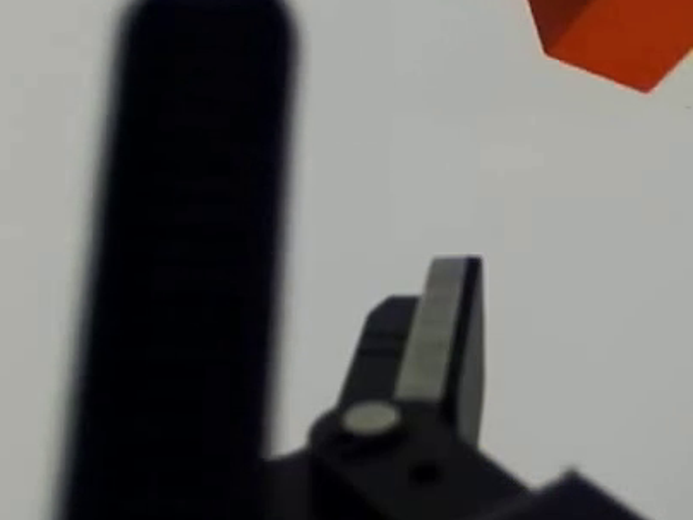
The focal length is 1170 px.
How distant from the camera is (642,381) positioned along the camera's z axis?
0.708 m

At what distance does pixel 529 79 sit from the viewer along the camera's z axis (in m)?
0.471

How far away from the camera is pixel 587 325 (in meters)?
0.638

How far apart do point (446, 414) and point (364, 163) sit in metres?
0.383

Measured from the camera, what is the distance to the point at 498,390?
0.688 meters

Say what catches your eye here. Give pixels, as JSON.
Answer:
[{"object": "blurred dark bar", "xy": [174, 313]}]

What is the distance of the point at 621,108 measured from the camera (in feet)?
1.616

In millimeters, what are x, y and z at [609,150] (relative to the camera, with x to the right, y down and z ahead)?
(118, -49, 514)

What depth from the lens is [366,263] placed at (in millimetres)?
563

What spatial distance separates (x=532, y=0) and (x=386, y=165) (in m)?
0.126

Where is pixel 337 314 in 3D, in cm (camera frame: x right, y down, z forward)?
(-0.2, 2.6, 59.7)

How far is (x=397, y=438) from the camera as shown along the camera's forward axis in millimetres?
115

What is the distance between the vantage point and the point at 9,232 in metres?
0.512

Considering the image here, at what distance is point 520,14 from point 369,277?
0.575 feet
